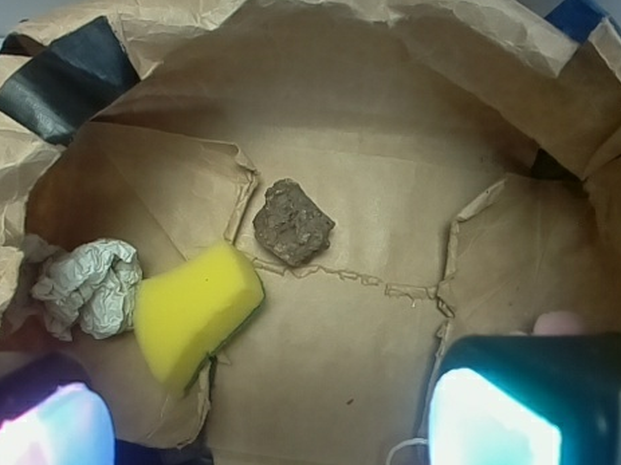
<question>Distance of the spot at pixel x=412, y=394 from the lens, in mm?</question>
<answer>The camera sees the spot at pixel x=412, y=394 at a depth of 220mm.</answer>
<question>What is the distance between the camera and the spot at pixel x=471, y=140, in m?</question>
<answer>The spot at pixel x=471, y=140 appears at a camera distance of 0.234m.</answer>
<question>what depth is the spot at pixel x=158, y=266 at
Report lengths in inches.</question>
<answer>The spot at pixel x=158, y=266 lies at roughly 8.3in from the camera.</answer>
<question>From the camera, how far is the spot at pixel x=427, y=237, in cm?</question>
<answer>From where the picture was taken, the spot at pixel x=427, y=237 is about 22.9cm away.</answer>
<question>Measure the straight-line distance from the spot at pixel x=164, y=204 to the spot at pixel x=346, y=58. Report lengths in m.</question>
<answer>The 3D distance between the spot at pixel x=164, y=204 and the spot at pixel x=346, y=58 comes to 0.111m.</answer>
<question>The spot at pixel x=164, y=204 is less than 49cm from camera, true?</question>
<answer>Yes.</answer>
